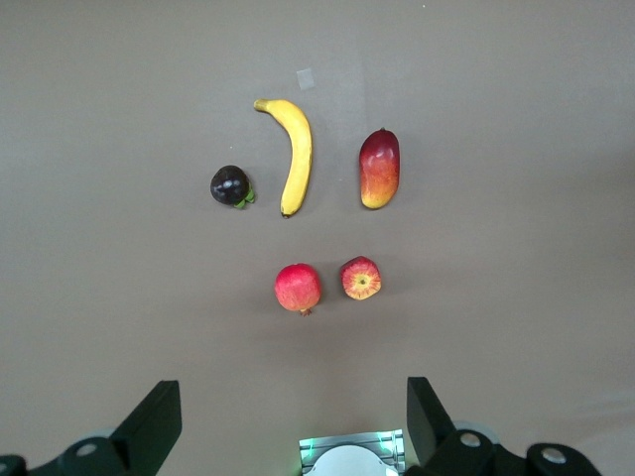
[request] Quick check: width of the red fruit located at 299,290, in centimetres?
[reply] Roughly 7.3 cm.
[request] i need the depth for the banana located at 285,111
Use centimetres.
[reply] Roughly 59.8 cm.
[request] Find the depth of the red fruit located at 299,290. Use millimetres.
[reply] Roughly 606 mm.
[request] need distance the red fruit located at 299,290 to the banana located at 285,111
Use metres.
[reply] Roughly 0.280 m.
